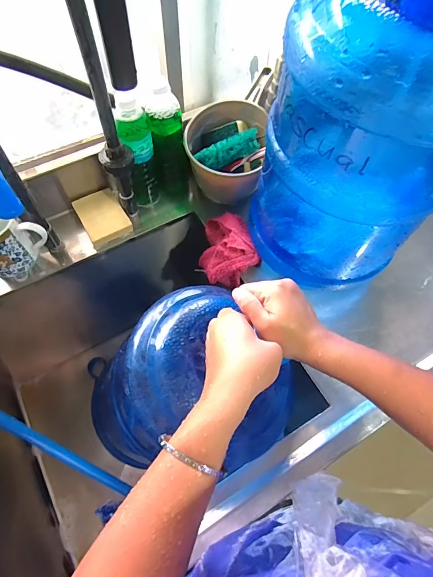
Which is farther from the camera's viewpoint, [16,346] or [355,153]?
[16,346]

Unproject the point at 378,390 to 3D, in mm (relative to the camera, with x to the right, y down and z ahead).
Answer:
(156, 98, 340)

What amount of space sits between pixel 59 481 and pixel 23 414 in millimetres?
179

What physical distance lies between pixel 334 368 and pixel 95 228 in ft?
1.551

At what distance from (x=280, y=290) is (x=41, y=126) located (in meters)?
0.573

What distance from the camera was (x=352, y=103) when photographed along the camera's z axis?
31.4cm

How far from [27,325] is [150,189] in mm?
484

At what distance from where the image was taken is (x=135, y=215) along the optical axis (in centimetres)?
67.6

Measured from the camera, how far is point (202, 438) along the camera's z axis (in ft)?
0.891

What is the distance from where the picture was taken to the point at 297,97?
368mm

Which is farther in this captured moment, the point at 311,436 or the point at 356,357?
the point at 311,436

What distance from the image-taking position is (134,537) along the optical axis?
247mm

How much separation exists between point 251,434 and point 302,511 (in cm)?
21.4

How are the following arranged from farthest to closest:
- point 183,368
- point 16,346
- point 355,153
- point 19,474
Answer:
1. point 16,346
2. point 19,474
3. point 183,368
4. point 355,153

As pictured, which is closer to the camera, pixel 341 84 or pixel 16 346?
pixel 341 84

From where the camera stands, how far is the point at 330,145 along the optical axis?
366 millimetres

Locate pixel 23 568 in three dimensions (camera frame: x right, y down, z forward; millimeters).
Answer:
(-312, 454, 572)

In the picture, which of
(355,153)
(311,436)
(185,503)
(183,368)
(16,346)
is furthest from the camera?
(16,346)

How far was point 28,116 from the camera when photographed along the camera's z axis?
25.17 inches

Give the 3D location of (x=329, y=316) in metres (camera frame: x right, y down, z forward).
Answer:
(0.199, 0.050, 0.620)

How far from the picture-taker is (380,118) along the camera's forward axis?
12.48 inches

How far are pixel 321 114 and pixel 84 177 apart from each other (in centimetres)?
49.1

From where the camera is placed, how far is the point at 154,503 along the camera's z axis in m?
0.256
